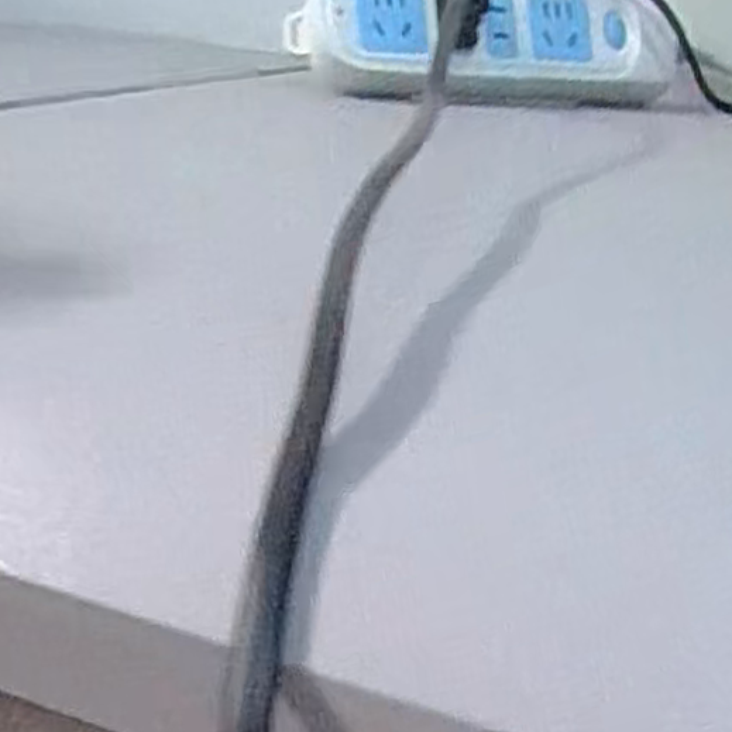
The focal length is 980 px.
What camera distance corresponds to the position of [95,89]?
0.425 metres

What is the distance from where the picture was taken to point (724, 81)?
0.547 meters

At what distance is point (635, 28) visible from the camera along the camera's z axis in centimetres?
53.4

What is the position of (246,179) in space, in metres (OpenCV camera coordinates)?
(-0.067, -0.100, 0.575)

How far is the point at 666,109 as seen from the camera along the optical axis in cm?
54.6

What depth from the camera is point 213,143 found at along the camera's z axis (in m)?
0.532

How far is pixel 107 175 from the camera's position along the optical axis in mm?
471

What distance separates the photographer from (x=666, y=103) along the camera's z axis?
0.545m

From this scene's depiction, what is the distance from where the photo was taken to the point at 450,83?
1.636 ft

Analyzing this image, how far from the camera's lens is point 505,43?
0.515 metres

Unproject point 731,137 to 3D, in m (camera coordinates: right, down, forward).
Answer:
(0.194, -0.117, 0.544)
